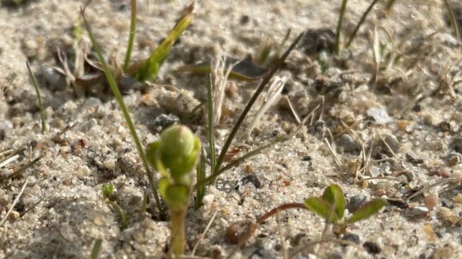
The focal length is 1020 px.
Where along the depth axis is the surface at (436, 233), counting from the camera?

188 mm.

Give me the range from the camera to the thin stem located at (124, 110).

181 mm.

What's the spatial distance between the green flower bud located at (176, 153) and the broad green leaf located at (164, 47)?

54 mm.

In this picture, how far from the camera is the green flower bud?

167 mm.

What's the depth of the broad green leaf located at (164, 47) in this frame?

215 mm.

